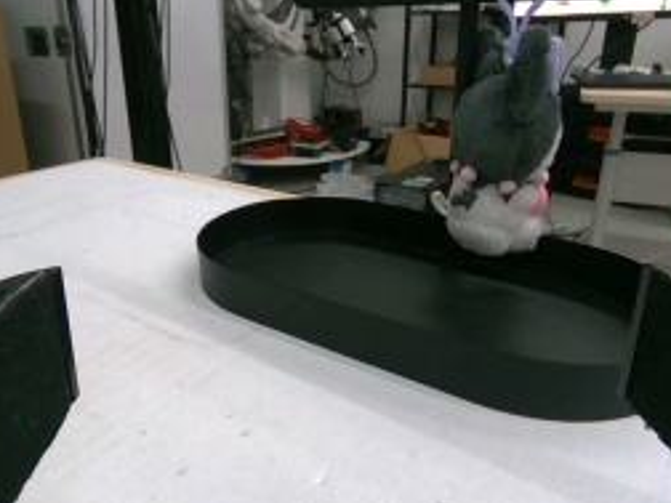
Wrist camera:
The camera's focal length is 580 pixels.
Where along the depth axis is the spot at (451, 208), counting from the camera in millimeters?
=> ~360 mm
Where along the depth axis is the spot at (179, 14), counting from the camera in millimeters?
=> ~2454 mm
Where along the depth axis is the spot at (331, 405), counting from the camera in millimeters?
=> ~264 mm
